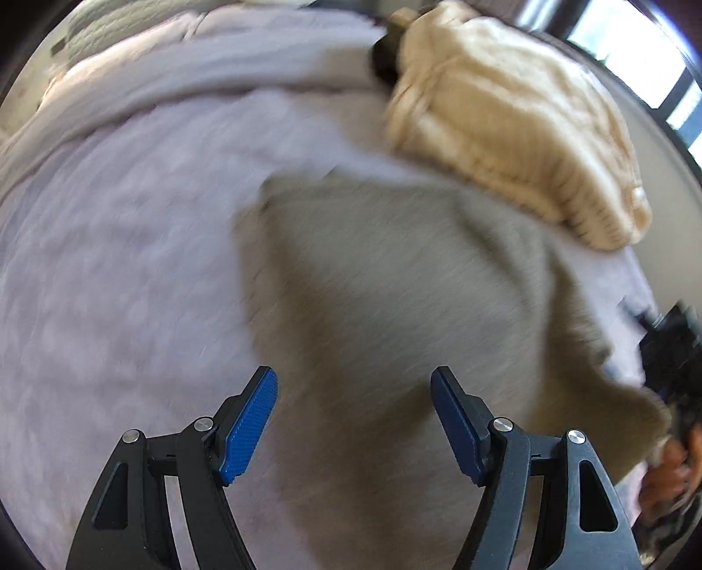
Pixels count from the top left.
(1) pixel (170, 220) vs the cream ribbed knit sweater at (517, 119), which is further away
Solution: the cream ribbed knit sweater at (517, 119)
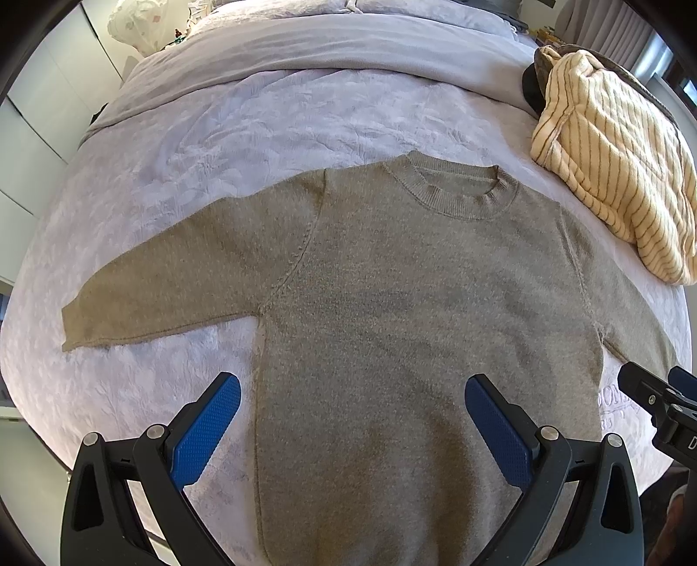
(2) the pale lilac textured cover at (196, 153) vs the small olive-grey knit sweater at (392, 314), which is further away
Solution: the pale lilac textured cover
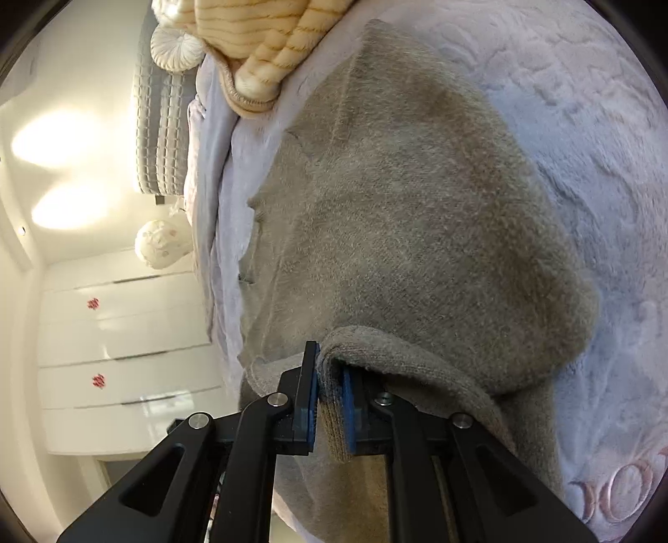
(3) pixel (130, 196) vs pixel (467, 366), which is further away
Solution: pixel (130, 196)
